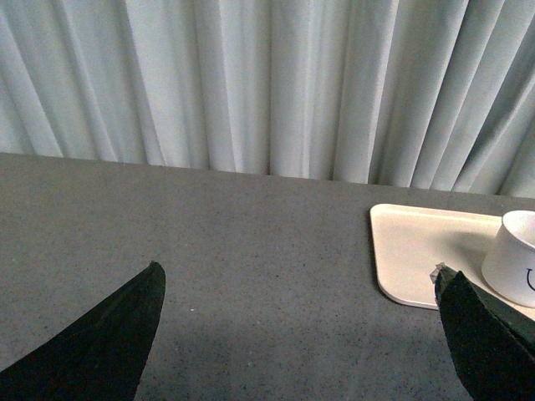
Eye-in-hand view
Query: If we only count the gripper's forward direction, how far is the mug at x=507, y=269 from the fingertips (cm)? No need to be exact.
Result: 23
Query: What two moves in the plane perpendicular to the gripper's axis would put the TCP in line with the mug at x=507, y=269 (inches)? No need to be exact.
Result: 11 to the right, then 8 down
